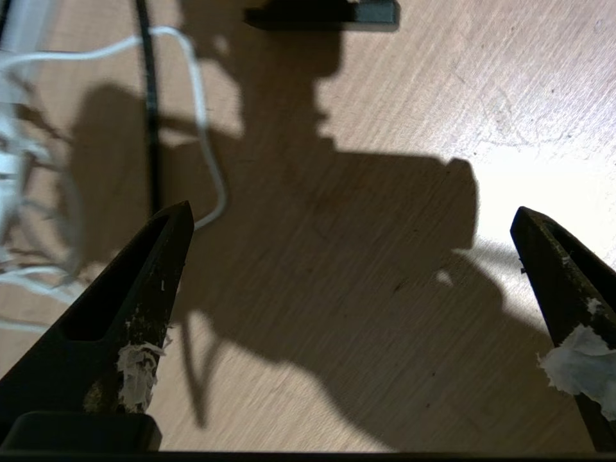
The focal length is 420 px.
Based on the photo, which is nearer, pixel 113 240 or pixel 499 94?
pixel 499 94

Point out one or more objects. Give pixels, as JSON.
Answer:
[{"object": "cable", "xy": [150, 116]}]

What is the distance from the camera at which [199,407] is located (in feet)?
0.805

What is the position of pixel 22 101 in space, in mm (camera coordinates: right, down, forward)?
(-151, -68, 221)

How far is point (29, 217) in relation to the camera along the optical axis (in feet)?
0.781

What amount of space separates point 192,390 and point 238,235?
10.3cm

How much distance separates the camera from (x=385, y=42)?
17.3 cm

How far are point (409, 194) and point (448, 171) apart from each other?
0.064 ft

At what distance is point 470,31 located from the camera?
0.540 feet

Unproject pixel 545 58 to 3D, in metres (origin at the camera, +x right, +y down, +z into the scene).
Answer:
(0.094, -0.068, 0.160)

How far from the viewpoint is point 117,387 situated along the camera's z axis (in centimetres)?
7.4

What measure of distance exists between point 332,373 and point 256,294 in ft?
0.191

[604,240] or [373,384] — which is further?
[373,384]

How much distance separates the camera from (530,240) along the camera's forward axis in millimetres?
109

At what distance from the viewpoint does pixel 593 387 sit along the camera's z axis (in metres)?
0.079

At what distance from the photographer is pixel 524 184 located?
0.570 feet

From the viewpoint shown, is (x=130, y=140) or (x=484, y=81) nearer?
(x=484, y=81)

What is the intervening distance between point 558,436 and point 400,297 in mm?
106
